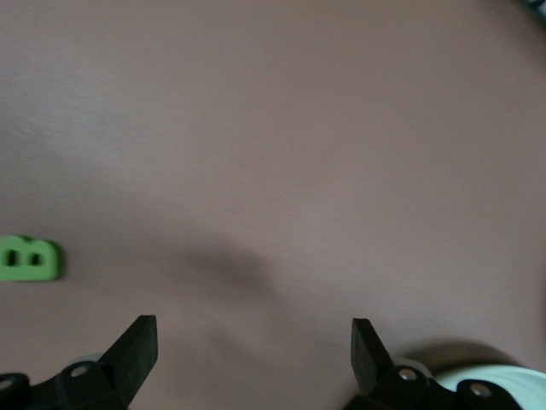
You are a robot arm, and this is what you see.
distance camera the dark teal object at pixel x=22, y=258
around 18.3 centimetres

